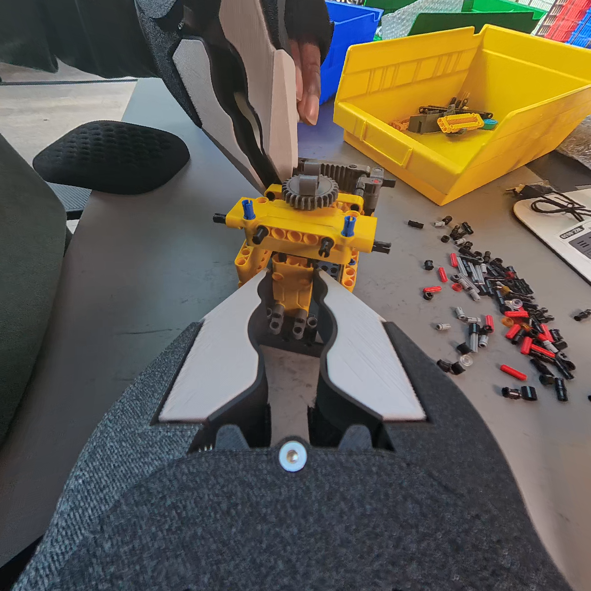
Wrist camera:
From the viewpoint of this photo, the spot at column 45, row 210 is 8.9 in away.
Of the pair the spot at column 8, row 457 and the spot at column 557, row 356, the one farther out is the spot at column 557, row 356.
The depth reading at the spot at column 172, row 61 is 5.8 in.
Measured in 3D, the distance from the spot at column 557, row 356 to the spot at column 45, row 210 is 17.7 in.
